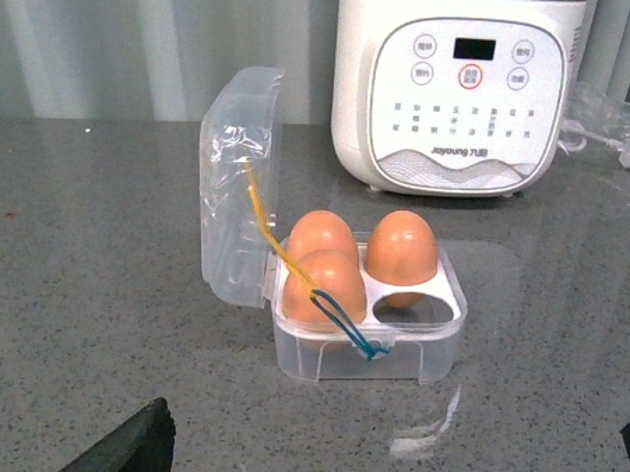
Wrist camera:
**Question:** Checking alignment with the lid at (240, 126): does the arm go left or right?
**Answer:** left

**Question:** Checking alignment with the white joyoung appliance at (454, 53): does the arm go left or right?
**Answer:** right

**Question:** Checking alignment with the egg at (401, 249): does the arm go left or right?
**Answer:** right

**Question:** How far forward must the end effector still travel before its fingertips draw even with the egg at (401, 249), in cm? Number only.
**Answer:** 20.5

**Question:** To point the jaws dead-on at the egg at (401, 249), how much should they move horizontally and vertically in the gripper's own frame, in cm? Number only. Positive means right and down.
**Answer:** [2.0, 5.9]

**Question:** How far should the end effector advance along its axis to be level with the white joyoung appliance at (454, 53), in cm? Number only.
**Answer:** 37.7

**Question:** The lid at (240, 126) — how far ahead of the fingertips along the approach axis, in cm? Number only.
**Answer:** 14.9

